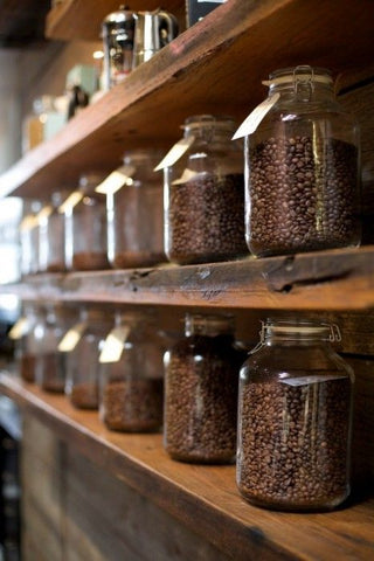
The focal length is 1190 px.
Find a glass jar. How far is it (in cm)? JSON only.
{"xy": [293, 420], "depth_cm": 162.4}
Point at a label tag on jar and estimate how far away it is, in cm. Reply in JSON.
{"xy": [310, 380], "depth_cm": 163.4}
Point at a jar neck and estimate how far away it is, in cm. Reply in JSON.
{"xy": [298, 332], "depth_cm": 169.7}
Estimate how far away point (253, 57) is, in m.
1.687
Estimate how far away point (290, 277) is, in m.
1.461
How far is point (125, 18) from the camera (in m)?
2.230
